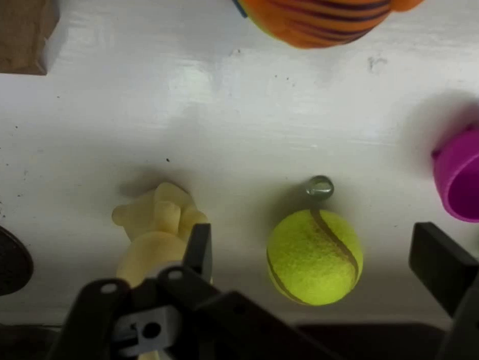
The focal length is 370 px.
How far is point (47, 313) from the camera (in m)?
0.34
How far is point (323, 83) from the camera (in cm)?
21.2
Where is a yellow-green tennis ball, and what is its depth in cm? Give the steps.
Position in the image: (314, 254)
Edge pixels: (267, 257), (363, 257)
Size in the image = 363 - 267 = 96 px
Real size ~ 6.1 cm
Distance = focal length * real size / size in the image = 370 * 6.1 / 96 = 23.5 cm
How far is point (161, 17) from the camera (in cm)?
18.8
